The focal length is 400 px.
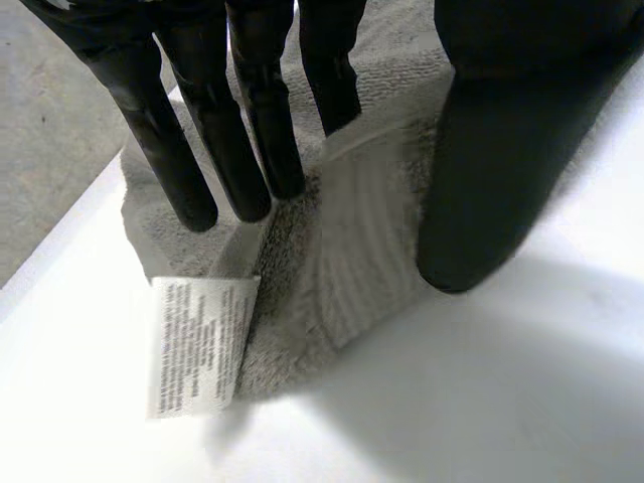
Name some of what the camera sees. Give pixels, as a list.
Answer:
- white label [196, 342]

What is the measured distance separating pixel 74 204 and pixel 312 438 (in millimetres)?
545

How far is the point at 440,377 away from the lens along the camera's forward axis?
231mm

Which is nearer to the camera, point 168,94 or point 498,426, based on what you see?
point 498,426

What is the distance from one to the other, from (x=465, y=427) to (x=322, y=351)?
9.7 centimetres

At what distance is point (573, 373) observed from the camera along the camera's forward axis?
0.682 ft

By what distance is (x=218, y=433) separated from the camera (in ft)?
0.863

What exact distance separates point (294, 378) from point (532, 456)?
0.468 feet

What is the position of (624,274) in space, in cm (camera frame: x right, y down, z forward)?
(17.5, 1.7, 22.7)

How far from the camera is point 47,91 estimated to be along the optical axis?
55.5 centimetres

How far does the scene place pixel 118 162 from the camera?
60.2 centimetres

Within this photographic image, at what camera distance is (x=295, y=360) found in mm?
265

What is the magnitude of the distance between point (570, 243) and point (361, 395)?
163 mm

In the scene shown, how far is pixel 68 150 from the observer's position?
0.586 metres

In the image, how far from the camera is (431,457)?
0.689 ft

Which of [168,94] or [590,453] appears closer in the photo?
[590,453]

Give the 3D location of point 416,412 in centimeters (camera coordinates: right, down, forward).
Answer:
(5.3, 9.6, 22.6)
